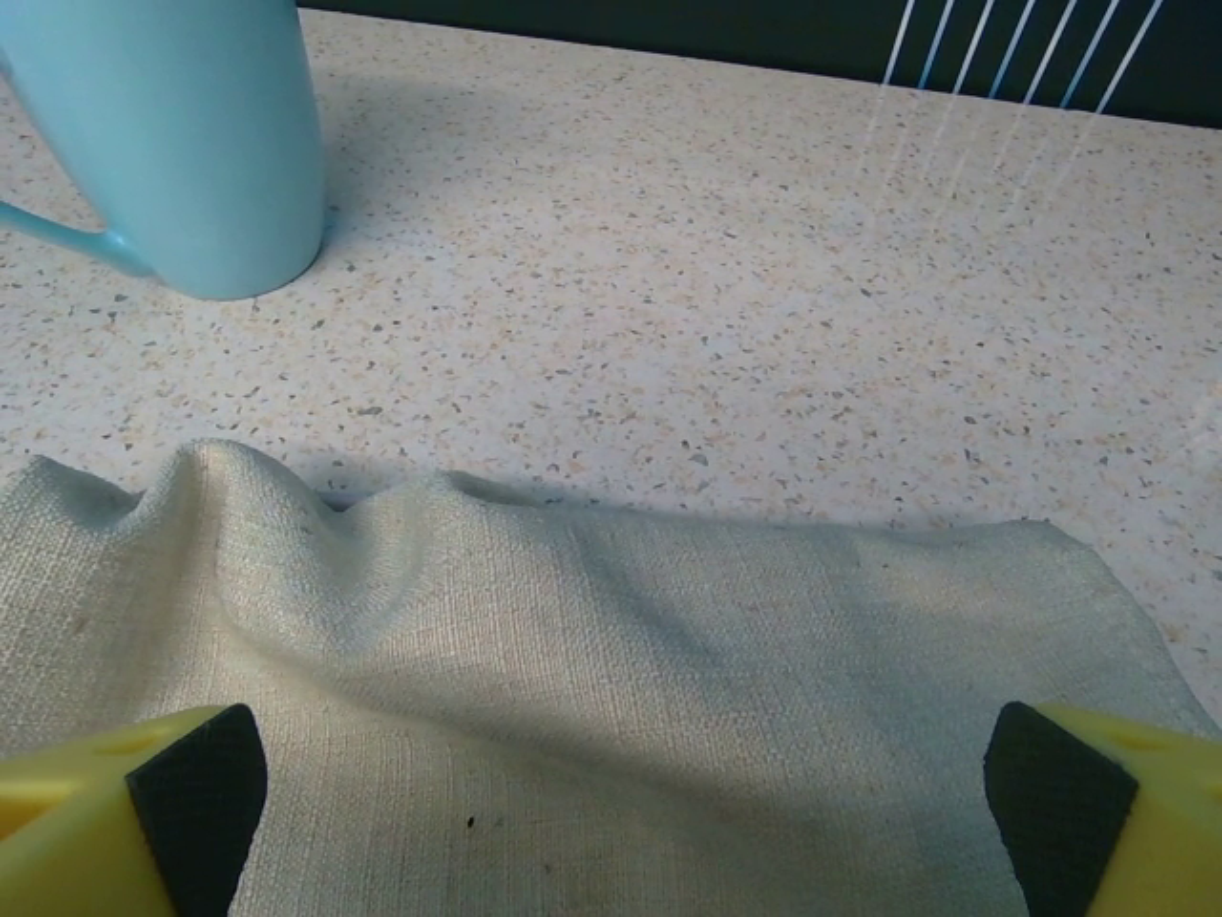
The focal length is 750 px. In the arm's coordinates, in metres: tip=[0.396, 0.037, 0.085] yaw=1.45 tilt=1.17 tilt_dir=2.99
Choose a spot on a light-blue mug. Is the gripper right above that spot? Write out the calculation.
Light-blue mug: pixel (182, 134)
Going straight down, the gripper lands at: (601, 881)
Offset right in the image ≈ -0.124 m
Offset up in the image ≈ 0.177 m
Image right, in the arm's axes = (cos(yaw), sin(yaw)) = (cos(1.45), sin(1.45)) = (0.121, 0.993)
Image up, in the arm's axes = (-sin(yaw), cos(yaw)) = (-0.993, 0.121)
Move = offset right × image right + offset up × image up = -0.124 × (0.121, 0.993) + 0.177 × (-0.993, 0.121) = (-0.191, -0.102) m
Goal = tip + move = (0.396, 0.037) + (-0.191, -0.102) = (0.205, -0.065) m
Distance to move = √((-0.191)² + (-0.102)²) = 0.217 m
Lined up (within 0.02 m)? 0.217 ≥ 0.02, so no
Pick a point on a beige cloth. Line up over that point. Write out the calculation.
Beige cloth: pixel (573, 686)
Going straight down, the gripper lands at: (601, 881)
Offset right in the image ≈ -0.007 m
Offset up in the image ≈ 0.033 m
Image right, in the arm's axes = (cos(yaw), sin(yaw)) = (cos(1.45), sin(1.45)) = (0.121, 0.993)
Image up, in the arm's axes = (-sin(yaw), cos(yaw)) = (-0.993, 0.121)
Move = offset right × image right + offset up × image up = -0.007 × (0.121, 0.993) + 0.033 × (-0.993, 0.121) = (-0.034, -0.003) m
Goal = tip + move = (0.396, 0.037) + (-0.034, -0.003) = (0.362, 0.034) m
Distance to move = √((-0.034)² + (-0.003)²) = 0.034 m
Lined up already (within 0.02 m)? 0.034 ≥ 0.02, so no
